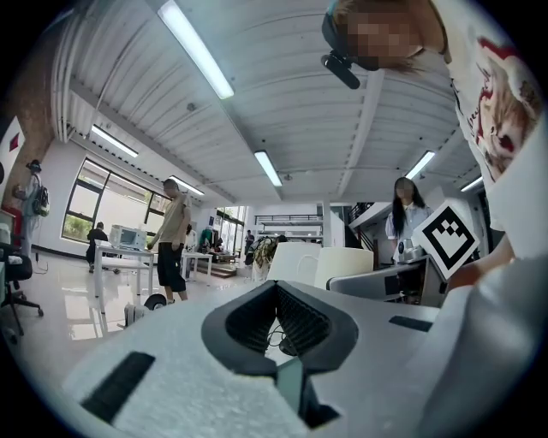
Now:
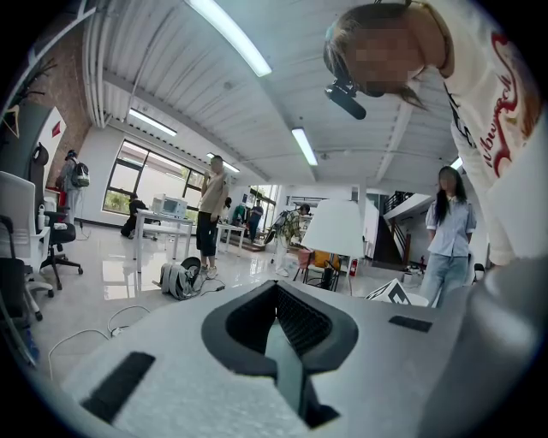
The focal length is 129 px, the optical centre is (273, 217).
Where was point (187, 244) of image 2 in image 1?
[150, 277]
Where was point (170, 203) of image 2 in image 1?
[129, 234]
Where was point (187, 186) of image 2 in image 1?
[149, 210]
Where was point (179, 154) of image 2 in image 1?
[141, 176]
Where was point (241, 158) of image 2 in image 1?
[205, 181]
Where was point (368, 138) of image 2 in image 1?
[328, 157]
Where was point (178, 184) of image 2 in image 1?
[140, 208]
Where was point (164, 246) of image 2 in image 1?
[127, 280]
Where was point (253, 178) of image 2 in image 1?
[218, 200]
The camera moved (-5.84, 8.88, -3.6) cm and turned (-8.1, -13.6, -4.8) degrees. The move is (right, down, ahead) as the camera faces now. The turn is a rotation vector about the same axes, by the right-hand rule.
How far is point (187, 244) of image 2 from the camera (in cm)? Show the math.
In image 1: (150, 277)
Lens distortion: too large to triangulate
Depth ≈ 176.8 cm
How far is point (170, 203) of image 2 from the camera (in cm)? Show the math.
In image 1: (129, 234)
Lens distortion: too large to triangulate
Depth ≈ 155.1 cm
